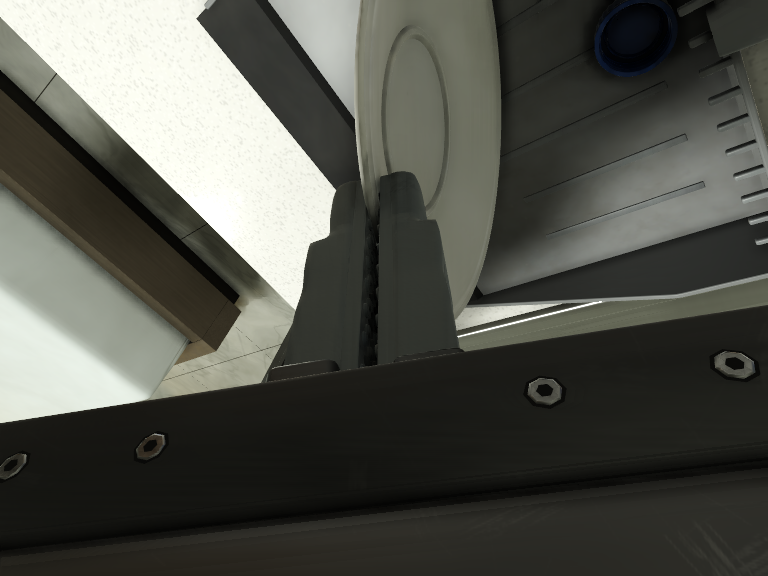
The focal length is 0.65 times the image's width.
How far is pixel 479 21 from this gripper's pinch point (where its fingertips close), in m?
0.117

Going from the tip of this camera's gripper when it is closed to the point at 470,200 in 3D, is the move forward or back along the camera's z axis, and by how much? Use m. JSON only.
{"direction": "forward", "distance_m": 0.083}

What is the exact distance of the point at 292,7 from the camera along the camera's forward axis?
0.255m

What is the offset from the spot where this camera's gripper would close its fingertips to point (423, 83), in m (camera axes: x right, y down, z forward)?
(0.016, -0.053, 0.040)

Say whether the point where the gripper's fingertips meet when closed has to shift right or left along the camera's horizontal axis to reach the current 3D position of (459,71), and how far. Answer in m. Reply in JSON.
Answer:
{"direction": "right", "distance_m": 0.033}

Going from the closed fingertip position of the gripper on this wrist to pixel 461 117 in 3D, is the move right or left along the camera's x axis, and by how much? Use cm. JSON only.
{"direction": "right", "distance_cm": 3.5}

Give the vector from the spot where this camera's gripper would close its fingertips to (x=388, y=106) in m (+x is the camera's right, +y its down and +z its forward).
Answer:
(0.002, -0.035, 0.013)

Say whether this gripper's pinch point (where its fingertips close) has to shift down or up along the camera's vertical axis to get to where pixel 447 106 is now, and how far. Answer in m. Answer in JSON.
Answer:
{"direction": "up", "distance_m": 0.052}

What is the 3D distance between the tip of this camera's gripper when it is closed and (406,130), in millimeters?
43

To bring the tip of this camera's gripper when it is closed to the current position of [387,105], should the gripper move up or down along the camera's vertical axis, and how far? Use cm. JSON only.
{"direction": "up", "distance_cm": 3.3}

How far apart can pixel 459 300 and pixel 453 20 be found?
0.366 ft

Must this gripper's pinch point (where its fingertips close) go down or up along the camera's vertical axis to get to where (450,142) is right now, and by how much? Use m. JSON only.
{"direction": "up", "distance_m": 0.039}

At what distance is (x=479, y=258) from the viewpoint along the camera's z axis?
233 millimetres

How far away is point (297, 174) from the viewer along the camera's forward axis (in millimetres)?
334

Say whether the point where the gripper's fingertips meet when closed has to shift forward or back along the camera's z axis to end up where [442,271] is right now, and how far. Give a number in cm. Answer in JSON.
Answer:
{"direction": "back", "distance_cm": 4.8}

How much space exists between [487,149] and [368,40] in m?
0.134

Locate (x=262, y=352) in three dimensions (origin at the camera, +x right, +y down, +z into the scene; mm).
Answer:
(-541, 287, 2251)

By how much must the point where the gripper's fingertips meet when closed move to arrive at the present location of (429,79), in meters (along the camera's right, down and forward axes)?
(0.018, -0.056, 0.045)

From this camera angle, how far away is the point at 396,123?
17.1 centimetres

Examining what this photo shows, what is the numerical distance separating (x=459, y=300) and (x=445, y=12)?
0.112 metres
